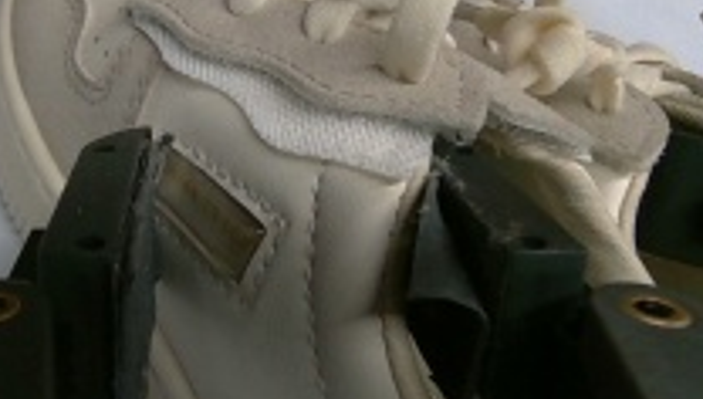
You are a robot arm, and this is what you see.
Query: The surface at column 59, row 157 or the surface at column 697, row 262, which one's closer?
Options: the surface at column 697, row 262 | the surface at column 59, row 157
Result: the surface at column 59, row 157
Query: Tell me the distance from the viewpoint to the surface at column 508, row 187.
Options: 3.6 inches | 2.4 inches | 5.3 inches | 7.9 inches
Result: 3.6 inches
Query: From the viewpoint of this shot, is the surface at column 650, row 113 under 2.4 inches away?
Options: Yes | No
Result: No
